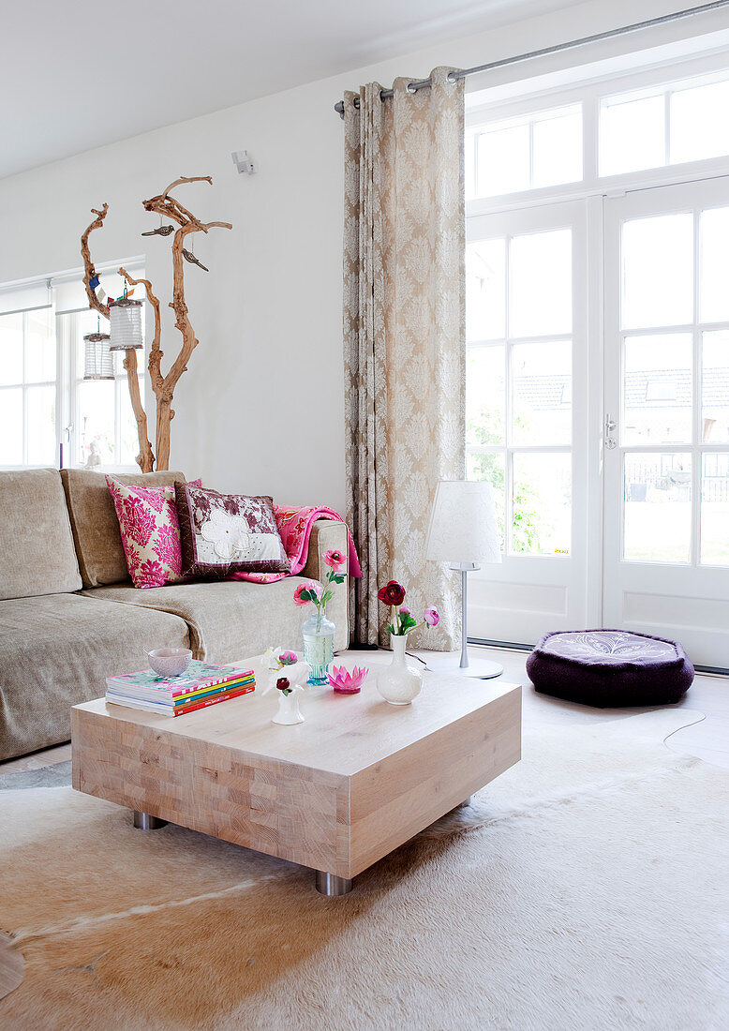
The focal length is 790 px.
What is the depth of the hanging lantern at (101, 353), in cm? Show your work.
Edges: (98, 332), (99, 380)
Real span: about 28.7 cm
Span in pixels = sqrt((99 - 98)^2 + (380 - 332)^2) = 48 px
Distance from the camera = focal length * real span / span in pixels = 790 * 28.7 / 48 = 472.4 cm
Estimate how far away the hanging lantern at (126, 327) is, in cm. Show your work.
Edges: (125, 298), (126, 350)
Real span: about 28.4 cm
Span in pixels = sqrt((126 - 125)^2 + (350 - 298)^2) = 52 px
Distance from the camera = focal length * real span / span in pixels = 790 * 28.4 / 52 = 431.5 cm
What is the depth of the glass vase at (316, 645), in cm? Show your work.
Edges: (317, 613), (323, 685)
Real span: about 18.2 cm
Span in pixels = sqrt((323 - 317)^2 + (685 - 613)^2) = 72 px
Distance from the camera = focal length * real span / span in pixels = 790 * 18.2 / 72 = 199.7 cm
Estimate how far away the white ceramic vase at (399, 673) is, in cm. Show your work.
Edges: (406, 635), (384, 699)
Real span: about 15.7 cm
Span in pixels = sqrt((406 - 384)^2 + (699 - 635)^2) = 68 px
Distance from the camera = focal length * real span / span in pixels = 790 * 15.7 / 68 = 182.4 cm
